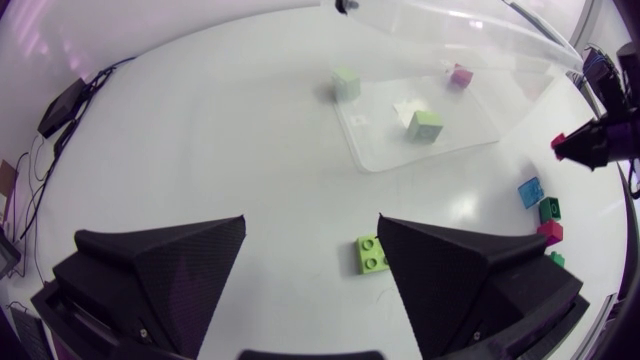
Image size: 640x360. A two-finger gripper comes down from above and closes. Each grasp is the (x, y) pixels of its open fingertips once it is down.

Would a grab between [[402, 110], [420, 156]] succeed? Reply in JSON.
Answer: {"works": true}

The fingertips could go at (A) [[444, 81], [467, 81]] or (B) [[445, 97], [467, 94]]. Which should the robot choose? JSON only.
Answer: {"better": "A", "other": "finger_hits_object"}

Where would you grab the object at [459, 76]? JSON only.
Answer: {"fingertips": [[445, 72], [473, 89]]}

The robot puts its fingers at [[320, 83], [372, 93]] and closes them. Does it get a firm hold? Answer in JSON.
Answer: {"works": true}

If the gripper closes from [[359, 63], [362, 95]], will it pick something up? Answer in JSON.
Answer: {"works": false, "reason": "slips"}

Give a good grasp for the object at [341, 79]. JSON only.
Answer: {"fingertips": [[325, 80], [364, 101]]}

